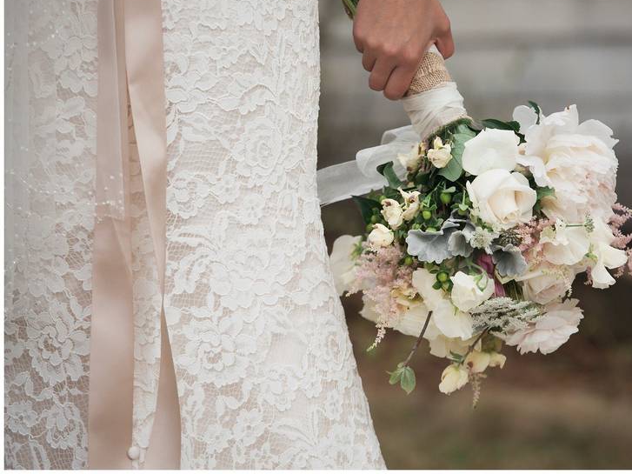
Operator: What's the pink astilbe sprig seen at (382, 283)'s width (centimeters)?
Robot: Best guess: 5 centimetres.
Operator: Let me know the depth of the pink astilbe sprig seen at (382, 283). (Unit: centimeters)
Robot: Roughly 108 centimetres.
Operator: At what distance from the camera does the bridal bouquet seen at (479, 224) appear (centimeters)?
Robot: Depth: 103 centimetres.
